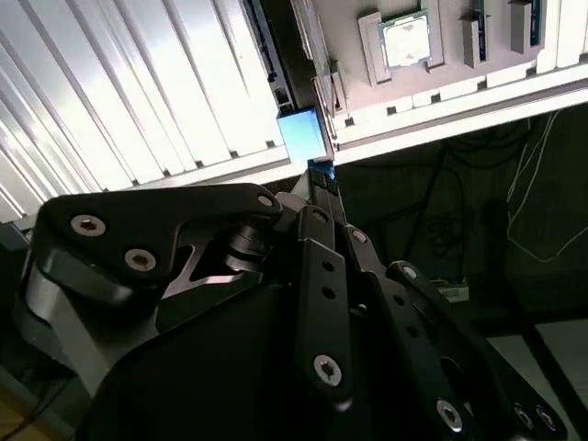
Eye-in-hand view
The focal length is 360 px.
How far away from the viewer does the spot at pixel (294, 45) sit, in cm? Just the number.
16.9
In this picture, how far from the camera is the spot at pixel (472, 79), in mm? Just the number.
315
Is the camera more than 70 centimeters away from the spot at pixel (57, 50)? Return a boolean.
false
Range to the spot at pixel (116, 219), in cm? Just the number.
7.7
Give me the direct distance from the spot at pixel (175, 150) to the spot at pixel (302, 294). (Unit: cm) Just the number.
33.0
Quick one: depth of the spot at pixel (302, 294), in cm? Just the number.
8.0
